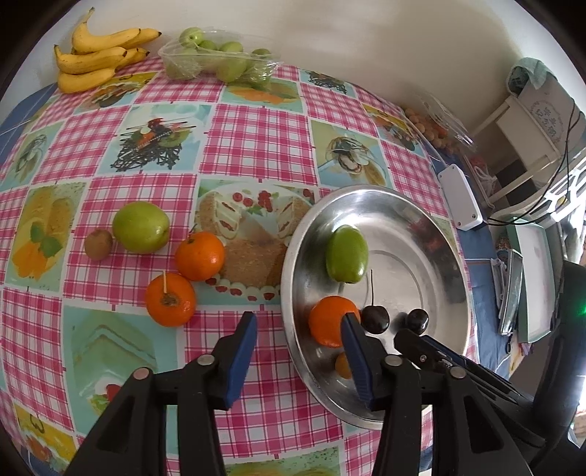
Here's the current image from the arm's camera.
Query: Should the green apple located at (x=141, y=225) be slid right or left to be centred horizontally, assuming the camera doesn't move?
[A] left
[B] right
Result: B
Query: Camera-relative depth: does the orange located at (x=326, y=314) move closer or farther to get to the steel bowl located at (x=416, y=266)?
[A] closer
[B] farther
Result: B
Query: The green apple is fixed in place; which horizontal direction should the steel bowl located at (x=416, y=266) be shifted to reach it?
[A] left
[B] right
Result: A
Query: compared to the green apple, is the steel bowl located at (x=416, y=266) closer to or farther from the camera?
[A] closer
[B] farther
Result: B
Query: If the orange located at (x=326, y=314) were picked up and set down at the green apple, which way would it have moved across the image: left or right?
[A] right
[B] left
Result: B
